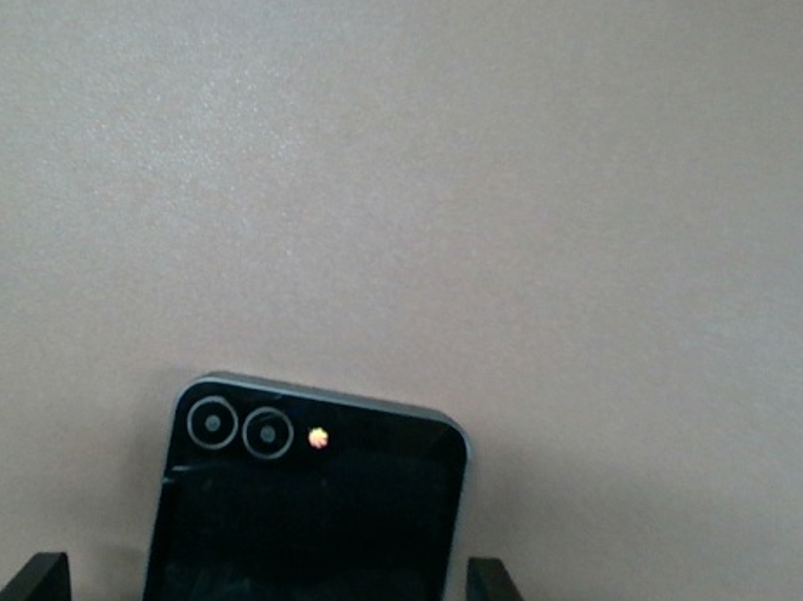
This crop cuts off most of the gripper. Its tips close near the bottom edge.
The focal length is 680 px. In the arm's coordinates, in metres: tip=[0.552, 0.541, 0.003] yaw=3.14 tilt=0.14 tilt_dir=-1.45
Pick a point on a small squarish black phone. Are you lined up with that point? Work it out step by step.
Small squarish black phone: pixel (306, 577)
Going straight down, the gripper lands at: (274, 573)
Error right in the picture ≈ 0.008 m
Error up in the picture ≈ 0.002 m
Picture right, in the arm's axes = (cos(yaw), sin(yaw)) = (cos(3.14), sin(3.14)) = (-1.000, 0.002)
Picture up, in the arm's axes = (-sin(yaw), cos(yaw)) = (-0.002, -1.000)
Move = error right × picture right + error up × picture up = 0.008 × (-1.000, 0.002) + 0.002 × (-0.002, -1.000) = (-0.008, -0.002) m
Goal = tip + move = (0.552, 0.541) + (-0.008, -0.002) = (0.544, 0.539) m
Length of the move = √((-0.008)² + (-0.002)²) = 0.008 m
Lined up (within 0.02 m)? 0.008 < 0.02, so yes
